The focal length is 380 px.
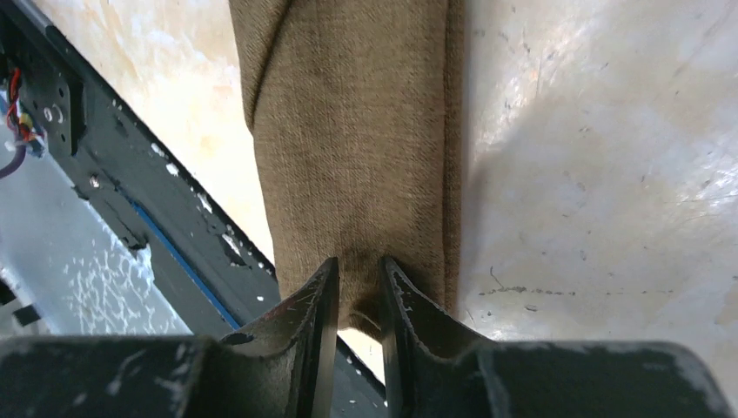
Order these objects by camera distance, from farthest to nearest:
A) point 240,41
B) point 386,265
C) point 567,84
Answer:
point 240,41 → point 386,265 → point 567,84

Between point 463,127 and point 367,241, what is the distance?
5.9 centimetres

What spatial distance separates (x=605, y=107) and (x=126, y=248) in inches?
13.04

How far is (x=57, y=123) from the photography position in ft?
0.919

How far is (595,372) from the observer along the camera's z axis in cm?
3.2

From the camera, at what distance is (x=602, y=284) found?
0.115m

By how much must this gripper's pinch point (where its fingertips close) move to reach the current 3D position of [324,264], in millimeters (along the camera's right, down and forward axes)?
(-12, -2, -17)

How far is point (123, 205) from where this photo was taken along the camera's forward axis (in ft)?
0.909

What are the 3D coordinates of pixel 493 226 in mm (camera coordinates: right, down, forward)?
(42, 5, 128)

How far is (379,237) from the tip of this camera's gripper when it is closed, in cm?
1.3

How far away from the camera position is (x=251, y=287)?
0.732ft

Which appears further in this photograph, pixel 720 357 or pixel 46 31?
pixel 46 31

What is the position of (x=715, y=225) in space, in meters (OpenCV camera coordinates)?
(0.088, 0.004, 0.095)

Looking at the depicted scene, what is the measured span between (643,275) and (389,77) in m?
0.099

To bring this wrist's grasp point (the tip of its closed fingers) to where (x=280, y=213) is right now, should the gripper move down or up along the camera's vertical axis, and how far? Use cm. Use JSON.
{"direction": "up", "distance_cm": 1.9}

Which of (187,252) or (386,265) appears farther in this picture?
(187,252)

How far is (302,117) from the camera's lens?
0.151m

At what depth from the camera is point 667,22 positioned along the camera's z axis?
0.285ft

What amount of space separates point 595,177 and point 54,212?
468mm

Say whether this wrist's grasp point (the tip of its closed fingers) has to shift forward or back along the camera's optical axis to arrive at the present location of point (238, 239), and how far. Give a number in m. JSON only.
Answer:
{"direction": "forward", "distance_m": 0.066}

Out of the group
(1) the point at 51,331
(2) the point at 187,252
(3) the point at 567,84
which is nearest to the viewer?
(3) the point at 567,84

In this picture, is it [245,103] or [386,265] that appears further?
[245,103]

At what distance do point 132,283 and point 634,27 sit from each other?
36.8 cm

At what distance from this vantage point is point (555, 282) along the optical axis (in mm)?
123

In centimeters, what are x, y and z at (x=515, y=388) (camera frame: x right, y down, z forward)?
(1.2, 1.5, 3.1)

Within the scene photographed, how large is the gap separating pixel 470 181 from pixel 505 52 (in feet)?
0.134

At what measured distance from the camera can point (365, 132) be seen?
0.142m
